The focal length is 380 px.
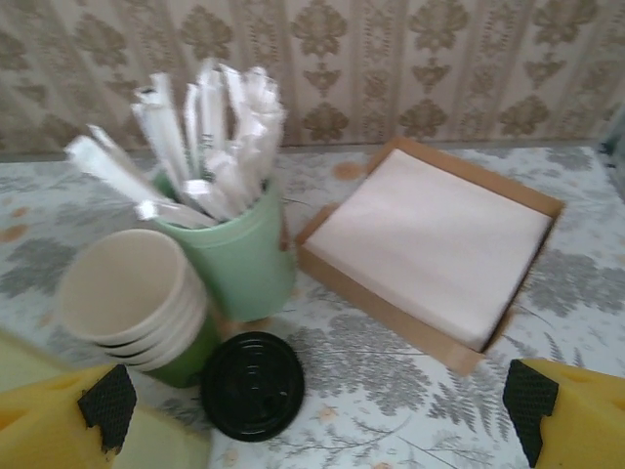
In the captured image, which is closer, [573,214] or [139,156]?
[573,214]

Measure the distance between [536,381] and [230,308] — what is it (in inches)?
12.84

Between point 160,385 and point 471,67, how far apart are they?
52.0 centimetres

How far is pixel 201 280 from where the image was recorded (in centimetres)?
34.6

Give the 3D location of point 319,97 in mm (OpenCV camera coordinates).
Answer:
(6, -192, 535)

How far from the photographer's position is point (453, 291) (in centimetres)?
35.9

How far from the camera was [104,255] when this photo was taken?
28.1cm

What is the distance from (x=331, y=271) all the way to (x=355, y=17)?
303 mm

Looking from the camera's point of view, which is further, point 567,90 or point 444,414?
point 567,90

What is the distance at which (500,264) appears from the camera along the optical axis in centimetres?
37.7

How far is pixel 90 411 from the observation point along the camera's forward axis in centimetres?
7.7

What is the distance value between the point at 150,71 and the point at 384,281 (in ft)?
1.388

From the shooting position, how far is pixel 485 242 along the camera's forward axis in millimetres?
395

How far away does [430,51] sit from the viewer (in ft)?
1.562

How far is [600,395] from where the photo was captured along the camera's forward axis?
7.0 cm

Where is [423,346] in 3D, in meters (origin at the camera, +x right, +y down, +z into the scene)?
(0.102, 0.106, 0.360)

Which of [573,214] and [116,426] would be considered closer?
[116,426]

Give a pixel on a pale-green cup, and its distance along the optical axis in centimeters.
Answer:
(238, 258), 31.7 centimeters

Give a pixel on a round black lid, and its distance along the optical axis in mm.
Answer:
[252, 384], 343 mm
